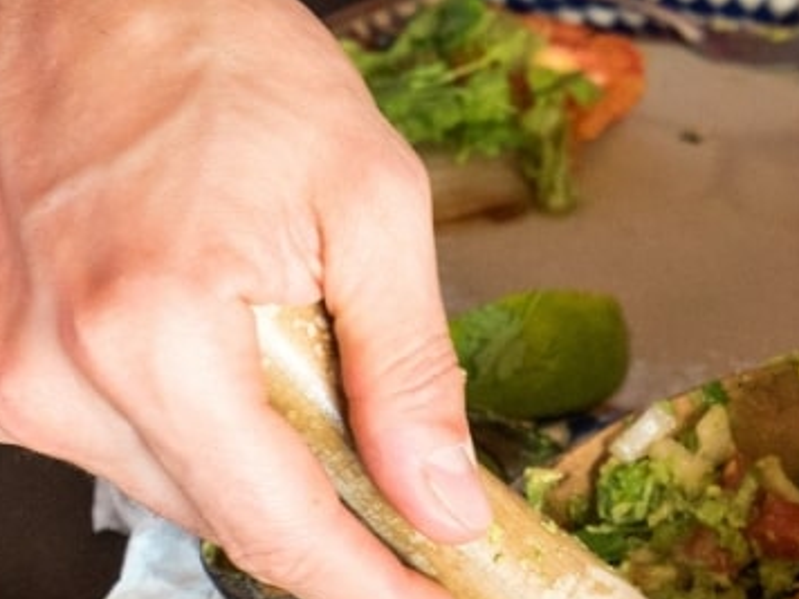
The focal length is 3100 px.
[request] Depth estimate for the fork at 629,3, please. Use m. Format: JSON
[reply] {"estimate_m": 1.056}
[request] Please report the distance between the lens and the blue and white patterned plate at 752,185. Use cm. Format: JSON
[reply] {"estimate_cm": 98.2}
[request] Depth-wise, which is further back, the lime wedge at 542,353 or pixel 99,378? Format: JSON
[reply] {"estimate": "lime wedge at 542,353"}
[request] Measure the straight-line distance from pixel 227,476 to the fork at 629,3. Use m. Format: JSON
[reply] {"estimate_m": 0.400}
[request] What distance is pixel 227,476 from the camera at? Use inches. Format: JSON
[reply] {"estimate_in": 27.0}
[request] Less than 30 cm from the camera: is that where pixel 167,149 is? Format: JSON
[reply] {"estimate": false}
